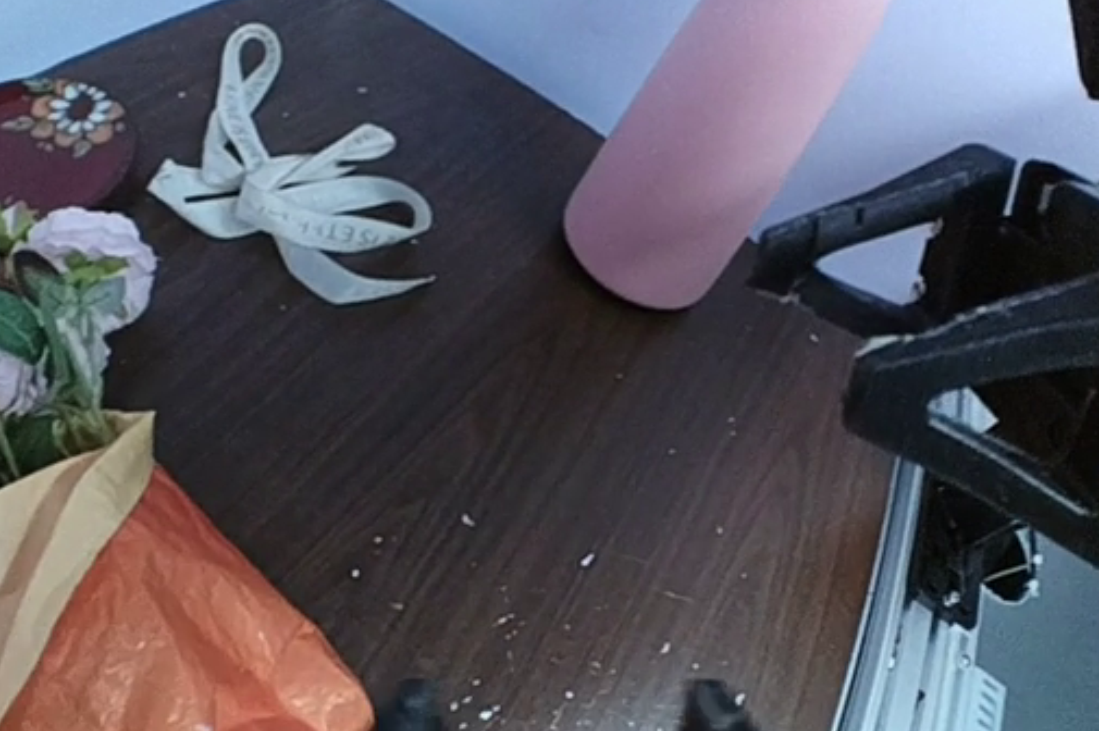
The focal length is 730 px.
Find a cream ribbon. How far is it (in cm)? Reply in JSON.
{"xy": [301, 199], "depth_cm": 44.1}
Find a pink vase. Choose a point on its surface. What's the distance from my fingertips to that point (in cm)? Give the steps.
Where the fingertips would meet: at (561, 715), depth ≈ 9.3 cm
Pink vase: at (741, 90), depth ≈ 39.5 cm
Ahead = object depth - fingertip depth = 39.5 - 9.3 = 30.2 cm
Right of the fingertips ≈ 10.6 cm
Down from the fingertips ≈ -19.3 cm
Total distance = √(ahead² + right² + down²) = √(30.2² + 10.6² + (-19.3)²) = 37.4 cm
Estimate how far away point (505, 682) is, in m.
0.321
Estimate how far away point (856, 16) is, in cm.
35.1
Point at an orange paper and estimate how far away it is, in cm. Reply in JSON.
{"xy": [68, 655], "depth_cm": 16.8}
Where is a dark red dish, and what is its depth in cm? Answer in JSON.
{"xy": [44, 144], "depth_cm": 39.0}
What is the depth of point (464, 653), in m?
0.323
